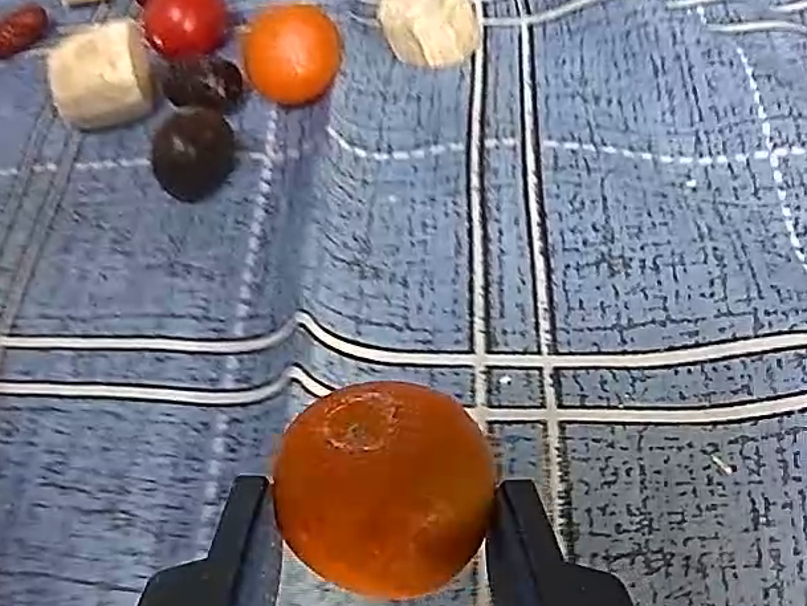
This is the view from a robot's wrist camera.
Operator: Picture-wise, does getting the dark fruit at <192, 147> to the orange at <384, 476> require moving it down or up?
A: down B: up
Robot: A: down
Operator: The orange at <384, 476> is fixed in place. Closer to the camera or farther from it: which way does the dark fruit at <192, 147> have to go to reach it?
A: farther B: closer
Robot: B: closer
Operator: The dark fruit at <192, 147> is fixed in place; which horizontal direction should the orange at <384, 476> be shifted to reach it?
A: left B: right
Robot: A: left
